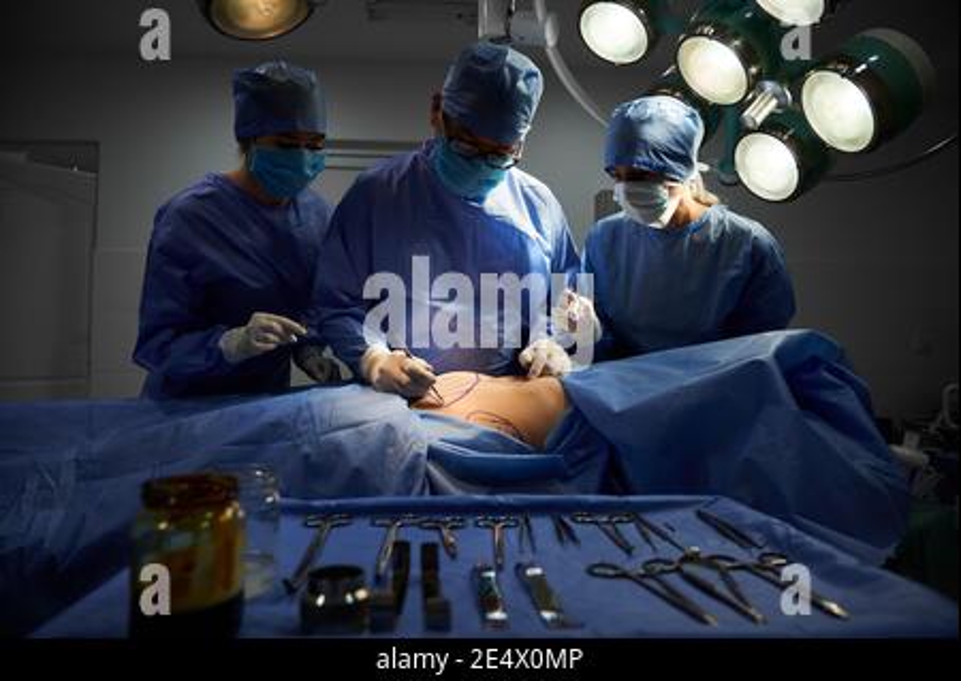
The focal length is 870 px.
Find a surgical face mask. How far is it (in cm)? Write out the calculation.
Position in the image: (285, 169)
Edges: (248, 167), (321, 169)
Apparent size = sqrt((321 - 248)^2 + (169 - 167)^2) = 73 px
Actual size: about 14.1 cm
Distance = focal length * actual size / apparent size = 870 * 14.1 / 73 = 168.0 cm
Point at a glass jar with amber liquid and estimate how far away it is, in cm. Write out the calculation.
Position in the image: (188, 558)
Edges: (182, 635), (195, 474)
Apparent size = sqrt((195 - 182)^2 + (635 - 474)^2) = 162 px
Actual size: about 14.6 cm
Distance = focal length * actual size / apparent size = 870 * 14.6 / 162 = 78.4 cm
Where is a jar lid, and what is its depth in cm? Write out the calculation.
Position in the image: (191, 492)
Edges: (142, 494), (235, 487)
Apparent size = sqrt((235 - 142)^2 + (494 - 487)^2) = 93 px
Actual size: about 8.9 cm
Distance = focal length * actual size / apparent size = 870 * 8.9 / 93 = 83.3 cm
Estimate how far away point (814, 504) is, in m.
1.196
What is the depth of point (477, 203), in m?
1.629
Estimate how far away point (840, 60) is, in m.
1.311
